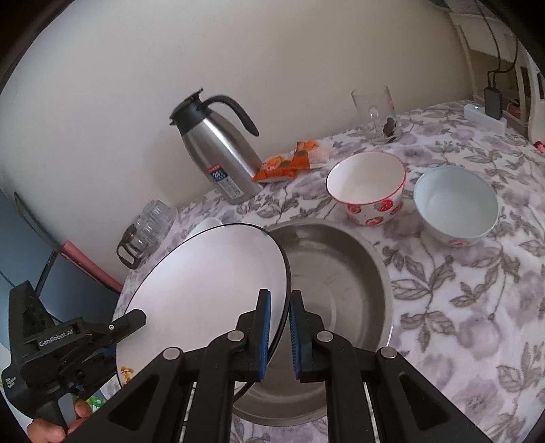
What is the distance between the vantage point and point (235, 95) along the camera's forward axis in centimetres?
44.0

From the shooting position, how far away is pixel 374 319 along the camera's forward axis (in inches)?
6.41

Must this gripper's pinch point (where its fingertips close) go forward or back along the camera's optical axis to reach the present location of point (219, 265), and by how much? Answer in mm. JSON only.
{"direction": "forward", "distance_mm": 56}

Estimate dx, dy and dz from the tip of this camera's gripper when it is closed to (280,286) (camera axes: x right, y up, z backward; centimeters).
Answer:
(0.1, 0.7, -0.4)

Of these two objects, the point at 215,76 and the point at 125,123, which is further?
the point at 125,123

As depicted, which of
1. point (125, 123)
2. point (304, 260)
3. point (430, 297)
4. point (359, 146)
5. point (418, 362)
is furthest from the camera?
point (125, 123)

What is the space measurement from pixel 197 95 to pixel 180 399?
47.2 centimetres

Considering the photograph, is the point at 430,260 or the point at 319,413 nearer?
the point at 319,413

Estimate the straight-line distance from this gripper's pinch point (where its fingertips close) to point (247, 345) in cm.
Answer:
5.5

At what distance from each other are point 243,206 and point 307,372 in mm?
441

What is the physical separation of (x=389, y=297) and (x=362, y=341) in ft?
0.168

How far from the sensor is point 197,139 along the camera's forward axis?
1.246 feet

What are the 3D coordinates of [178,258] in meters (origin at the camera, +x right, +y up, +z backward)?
(-0.107, -0.020, -0.212)

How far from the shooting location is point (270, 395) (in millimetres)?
164

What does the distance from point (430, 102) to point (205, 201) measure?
2.460ft

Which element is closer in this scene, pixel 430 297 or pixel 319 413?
pixel 319 413

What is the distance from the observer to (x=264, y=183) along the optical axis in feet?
1.575

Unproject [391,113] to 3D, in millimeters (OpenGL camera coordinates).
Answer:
(227, 249, -310)

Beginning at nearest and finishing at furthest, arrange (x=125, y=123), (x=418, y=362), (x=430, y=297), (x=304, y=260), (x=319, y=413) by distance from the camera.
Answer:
(x=319, y=413) → (x=418, y=362) → (x=430, y=297) → (x=304, y=260) → (x=125, y=123)

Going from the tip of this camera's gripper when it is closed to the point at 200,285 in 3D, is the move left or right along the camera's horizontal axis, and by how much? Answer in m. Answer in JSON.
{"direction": "left", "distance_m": 0.071}

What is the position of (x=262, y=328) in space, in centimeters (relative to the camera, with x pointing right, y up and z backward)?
(-0.6, -3.8, -8.5)

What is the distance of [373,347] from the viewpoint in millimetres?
138

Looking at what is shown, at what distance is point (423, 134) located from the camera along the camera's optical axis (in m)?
0.313

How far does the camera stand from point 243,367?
0.065 m

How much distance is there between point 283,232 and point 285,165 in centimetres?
21.6

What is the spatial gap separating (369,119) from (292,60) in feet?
0.809

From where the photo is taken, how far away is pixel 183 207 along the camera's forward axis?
713 millimetres
